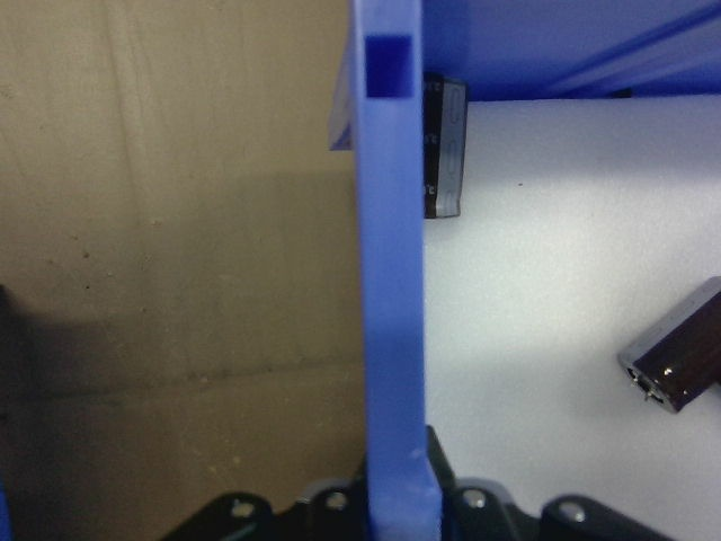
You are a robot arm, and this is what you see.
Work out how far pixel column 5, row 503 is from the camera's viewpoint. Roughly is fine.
28 cm
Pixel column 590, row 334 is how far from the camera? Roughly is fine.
28 cm
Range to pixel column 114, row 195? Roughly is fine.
27 cm
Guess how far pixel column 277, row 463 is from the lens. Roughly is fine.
29 cm
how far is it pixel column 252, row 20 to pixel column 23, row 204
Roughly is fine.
15 cm
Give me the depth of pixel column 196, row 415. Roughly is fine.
28 cm
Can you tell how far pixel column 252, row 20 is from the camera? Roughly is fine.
26 cm
